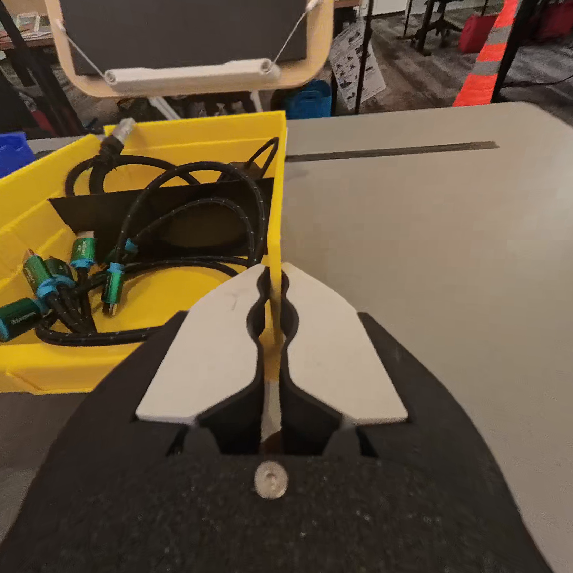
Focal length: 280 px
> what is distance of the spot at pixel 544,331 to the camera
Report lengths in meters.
0.233 m, roughly.
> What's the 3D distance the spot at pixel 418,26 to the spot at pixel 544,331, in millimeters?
Around 5921 mm, point to point.
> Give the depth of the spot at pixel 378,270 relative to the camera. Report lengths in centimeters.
That's 28.5 cm.
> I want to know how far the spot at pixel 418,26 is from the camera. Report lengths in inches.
Depth: 169.2 in.
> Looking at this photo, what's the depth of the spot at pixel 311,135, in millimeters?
Roughly 506 mm.
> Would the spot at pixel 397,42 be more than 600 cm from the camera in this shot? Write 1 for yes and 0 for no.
0
